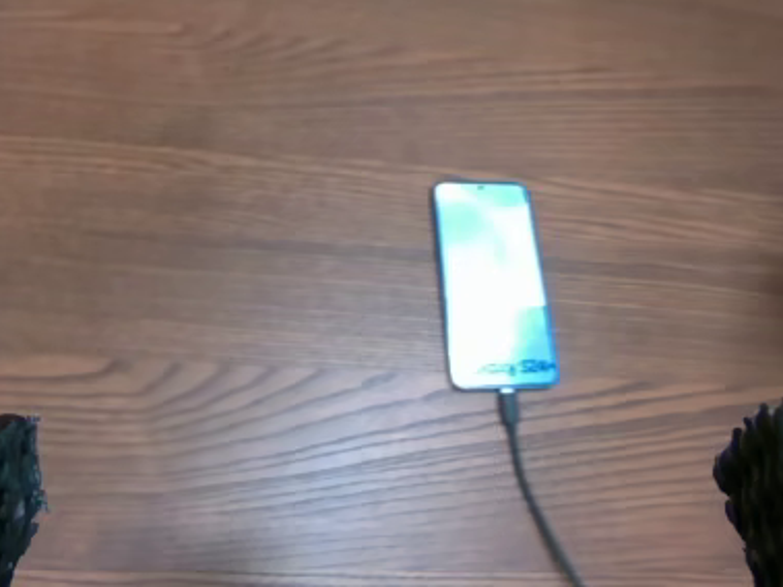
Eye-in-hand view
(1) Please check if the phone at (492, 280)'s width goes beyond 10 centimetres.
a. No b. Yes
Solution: a. No
